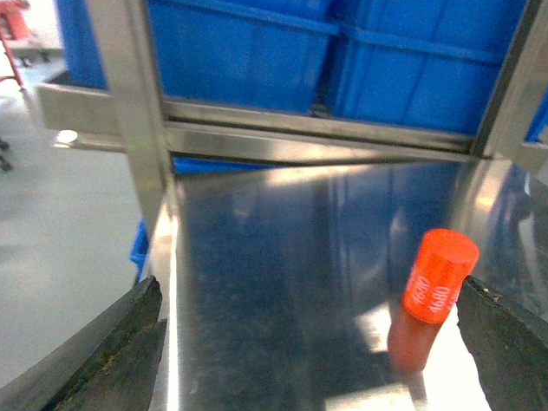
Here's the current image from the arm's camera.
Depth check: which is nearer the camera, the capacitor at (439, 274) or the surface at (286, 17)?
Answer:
the capacitor at (439, 274)
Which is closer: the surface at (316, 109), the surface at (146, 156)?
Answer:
the surface at (146, 156)
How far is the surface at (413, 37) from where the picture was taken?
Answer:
~59.4 cm
